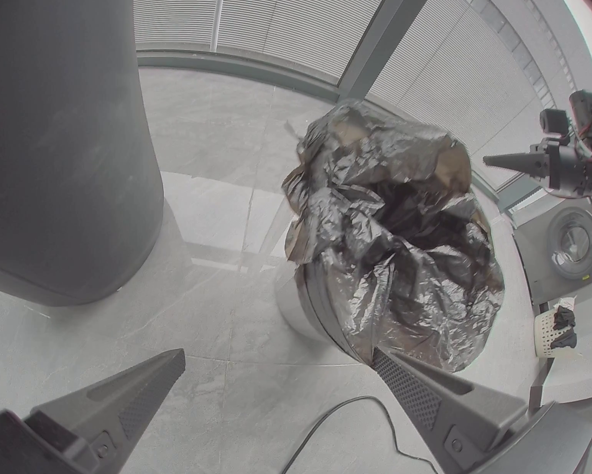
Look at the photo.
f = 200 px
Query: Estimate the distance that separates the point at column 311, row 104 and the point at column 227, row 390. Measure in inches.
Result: Approx. 34.9 inches.
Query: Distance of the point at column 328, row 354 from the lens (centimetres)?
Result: Approx. 31.0 centimetres.
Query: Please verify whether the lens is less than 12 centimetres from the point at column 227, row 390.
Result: No.
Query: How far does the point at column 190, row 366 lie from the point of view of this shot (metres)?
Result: Approx. 0.231 metres.
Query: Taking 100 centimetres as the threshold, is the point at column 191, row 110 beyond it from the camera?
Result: No.
